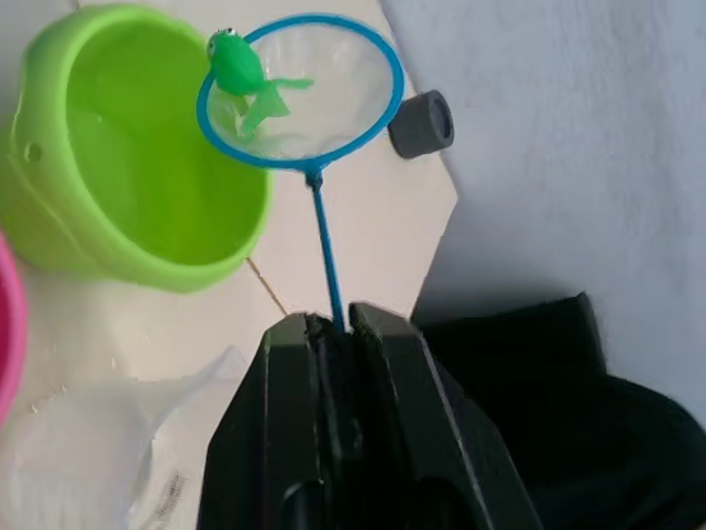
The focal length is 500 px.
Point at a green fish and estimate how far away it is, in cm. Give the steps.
Position in the image: (237, 66)
Endpoints: (210, 64), (288, 114)
Span in the image = sqrt((288 - 210)^2 + (114 - 64)^2) = 93 px
Actual span ≈ 3.4 cm
Depth = focal length * actual span / span in the image = 500 * 3.4 / 93 = 18.3 cm
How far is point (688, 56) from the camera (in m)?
0.534
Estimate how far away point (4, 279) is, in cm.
15.5
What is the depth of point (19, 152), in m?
0.168
